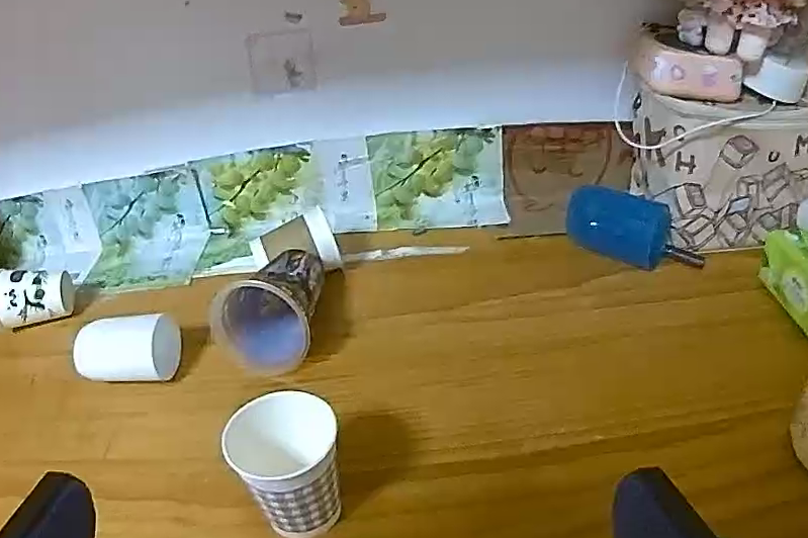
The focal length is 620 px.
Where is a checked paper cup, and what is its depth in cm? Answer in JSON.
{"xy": [287, 465], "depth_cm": 38.3}
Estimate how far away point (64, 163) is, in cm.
70.6
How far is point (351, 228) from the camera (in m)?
0.74
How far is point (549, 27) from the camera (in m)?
0.61
